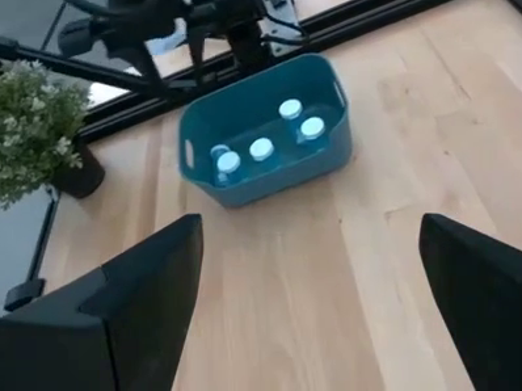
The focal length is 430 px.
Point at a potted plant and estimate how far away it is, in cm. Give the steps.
Position in the image: (19, 150)
Opposite edges: (9, 62), (27, 194)
Size in the image = sqrt((27 - 9)^2 + (194 - 62)^2) = 133 px
Physical size: about 17.0 cm
Distance from the camera = focal length * physical size / size in the image = 430 * 17.0 / 133 = 55.0 cm
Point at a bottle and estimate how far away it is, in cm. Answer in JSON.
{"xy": [228, 163], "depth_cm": 48.4}
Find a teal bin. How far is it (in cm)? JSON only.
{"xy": [231, 117], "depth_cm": 57.3}
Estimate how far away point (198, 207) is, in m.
0.546
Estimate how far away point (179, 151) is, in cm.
50.2
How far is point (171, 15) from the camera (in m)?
0.341
